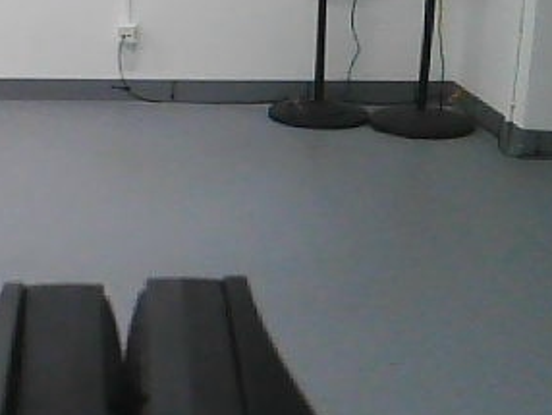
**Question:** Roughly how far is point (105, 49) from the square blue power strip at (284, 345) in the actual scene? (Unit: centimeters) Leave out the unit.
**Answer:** Can't see any square blue power strip

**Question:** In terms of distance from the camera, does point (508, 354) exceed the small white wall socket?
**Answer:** No

